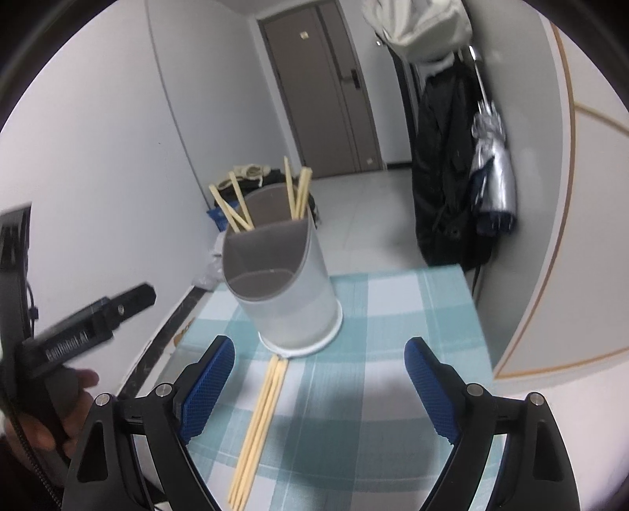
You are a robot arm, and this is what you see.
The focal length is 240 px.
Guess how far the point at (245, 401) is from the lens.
Depth: 24.6 centimetres.

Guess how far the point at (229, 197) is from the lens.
Depth: 126.9 centimetres.

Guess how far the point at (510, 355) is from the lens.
Depth: 36.3 centimetres.

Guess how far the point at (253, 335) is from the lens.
Depth: 33.7 centimetres.

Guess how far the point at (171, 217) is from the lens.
Depth: 105.4 centimetres.

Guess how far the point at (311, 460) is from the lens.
Depth: 17.8 centimetres.

